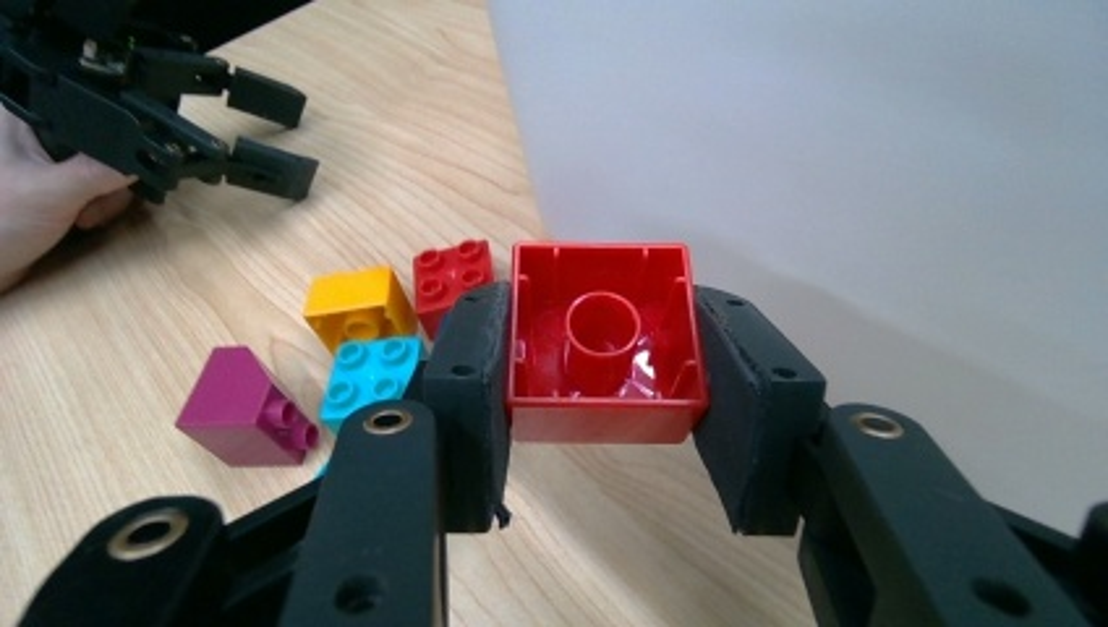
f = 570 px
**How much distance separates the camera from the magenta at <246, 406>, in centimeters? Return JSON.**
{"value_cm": 18.1}

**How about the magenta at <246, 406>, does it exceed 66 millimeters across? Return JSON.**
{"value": false}

